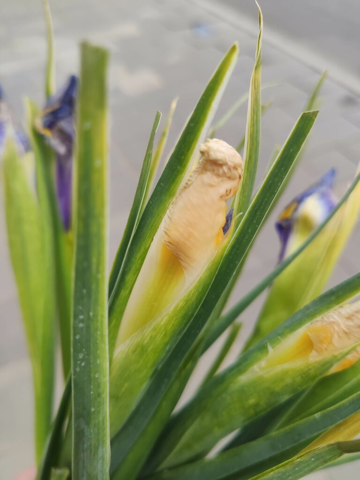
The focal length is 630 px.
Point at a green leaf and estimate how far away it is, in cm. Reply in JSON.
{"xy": [183, 318], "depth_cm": 19.0}
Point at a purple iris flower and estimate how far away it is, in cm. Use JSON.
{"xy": [62, 143], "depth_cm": 25.0}
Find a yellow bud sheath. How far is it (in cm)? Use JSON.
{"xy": [185, 235], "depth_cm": 18.1}
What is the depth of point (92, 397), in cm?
17.0
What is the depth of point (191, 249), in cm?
18.3
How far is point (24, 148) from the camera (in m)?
0.276
